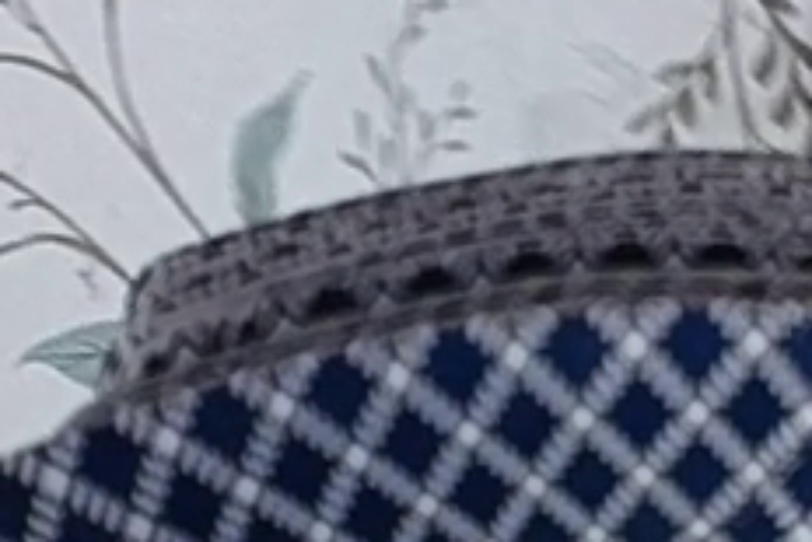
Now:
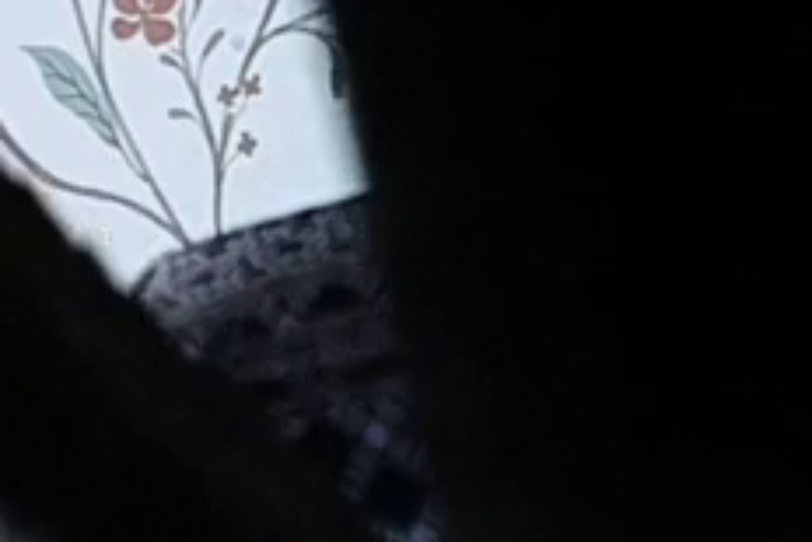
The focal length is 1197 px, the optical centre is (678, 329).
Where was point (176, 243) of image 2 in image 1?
[75, 93]
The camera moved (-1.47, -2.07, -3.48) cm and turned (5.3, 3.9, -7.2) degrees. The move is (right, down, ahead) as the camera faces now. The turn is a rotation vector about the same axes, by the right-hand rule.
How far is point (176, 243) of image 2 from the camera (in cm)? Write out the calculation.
Match in image 1: (75, 93)
Lens distortion: too large to triangulate
Estimated depth ≈ 21.7 cm
